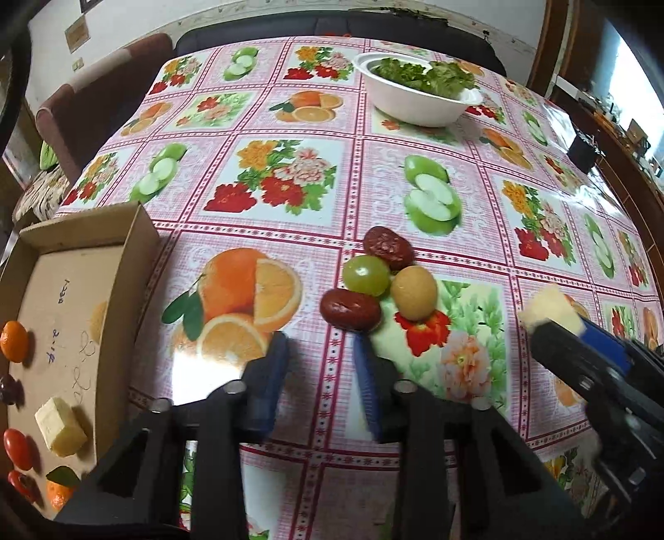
[request] Give the depth of the spot at pixel (379, 348) relative to the camera. Roughly is fine.
[reply] 0.13 metres
[request] depth of the spot at pixel (340, 70)
Roughly is fine.
[reply] 0.28 metres
[request] Looking from the camera, how much further away is the spot at pixel (350, 162) than the spot at pixel (352, 229)? Roughly is fine.
[reply] 0.03 metres
[request] Which sits closer to the camera, the spot at pixel (356, 450) or the spot at pixel (217, 163), in this frame?
[reply] the spot at pixel (356, 450)
